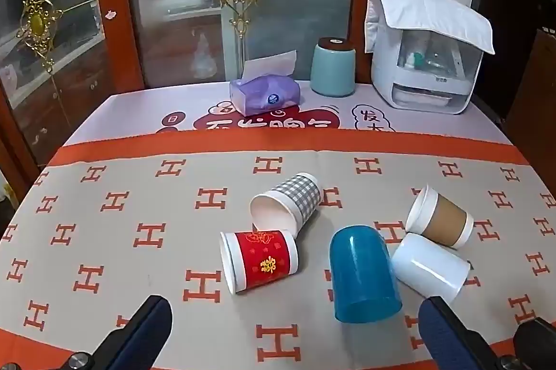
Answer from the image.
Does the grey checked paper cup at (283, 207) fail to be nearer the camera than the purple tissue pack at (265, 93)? no
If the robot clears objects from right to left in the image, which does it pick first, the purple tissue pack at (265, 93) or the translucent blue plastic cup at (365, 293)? the translucent blue plastic cup
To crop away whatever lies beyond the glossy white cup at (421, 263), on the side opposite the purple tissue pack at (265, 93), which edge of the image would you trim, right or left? right
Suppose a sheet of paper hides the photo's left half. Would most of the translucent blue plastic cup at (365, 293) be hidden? no
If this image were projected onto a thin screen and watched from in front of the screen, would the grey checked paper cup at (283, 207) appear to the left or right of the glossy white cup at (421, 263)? left
